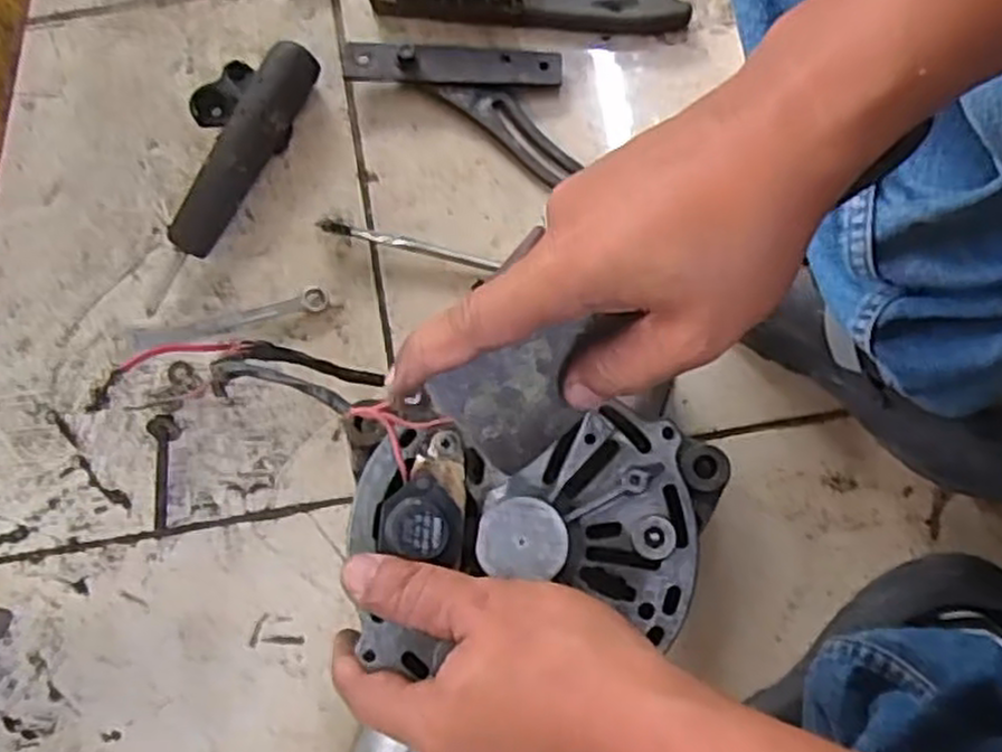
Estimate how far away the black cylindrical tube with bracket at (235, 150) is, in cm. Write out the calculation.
Edge pixels: (306, 48), (168, 241)
True span across the line of sight ≈ 17.1 cm
Apparent span = √((306 − 168)² + (241 − 48)²) = 237 px
Focal length ≈ 840 px
Depth = focal length × true span ÷ apparent span = 840 × 17.1 ÷ 237 = 60.6 cm
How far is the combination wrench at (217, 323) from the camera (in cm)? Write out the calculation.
Edge pixels: (132, 346), (329, 300)
True span across the line of sight ≈ 14.2 cm
Apparent span = √((329 − 132)² + (346 − 300)²) = 202 px
Depth = focal length × true span ÷ apparent span = 840 × 14.2 ÷ 202 = 59.0 cm
